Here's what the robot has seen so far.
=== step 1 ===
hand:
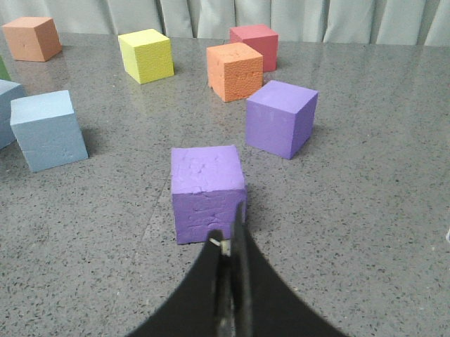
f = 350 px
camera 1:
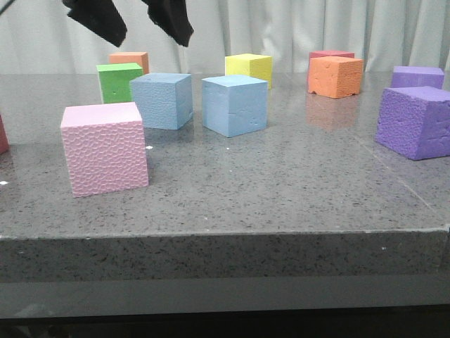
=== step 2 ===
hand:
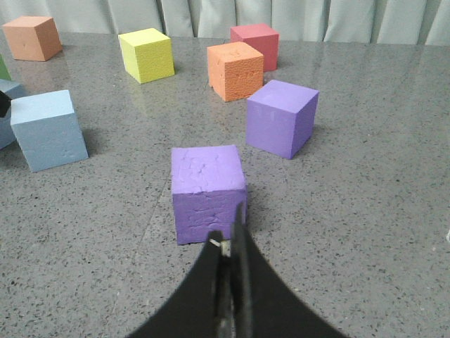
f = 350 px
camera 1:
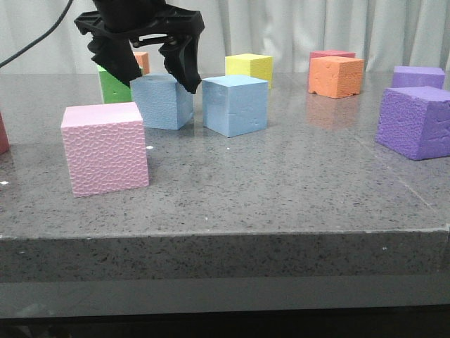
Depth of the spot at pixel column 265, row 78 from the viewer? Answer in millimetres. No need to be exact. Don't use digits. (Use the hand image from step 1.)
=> five hundred sixty-four millimetres
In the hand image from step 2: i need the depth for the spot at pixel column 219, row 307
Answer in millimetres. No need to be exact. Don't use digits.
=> seventy-nine millimetres
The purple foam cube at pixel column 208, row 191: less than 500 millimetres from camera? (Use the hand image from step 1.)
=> yes
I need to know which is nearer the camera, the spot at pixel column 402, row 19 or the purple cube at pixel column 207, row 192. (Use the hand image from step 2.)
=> the purple cube at pixel column 207, row 192
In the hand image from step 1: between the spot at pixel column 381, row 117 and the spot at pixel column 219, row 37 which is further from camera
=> the spot at pixel column 219, row 37
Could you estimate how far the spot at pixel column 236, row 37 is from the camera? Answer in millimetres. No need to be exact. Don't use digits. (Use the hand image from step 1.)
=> five hundred fifty millimetres
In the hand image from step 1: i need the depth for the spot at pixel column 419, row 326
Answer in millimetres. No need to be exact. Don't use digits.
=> two hundred forty millimetres
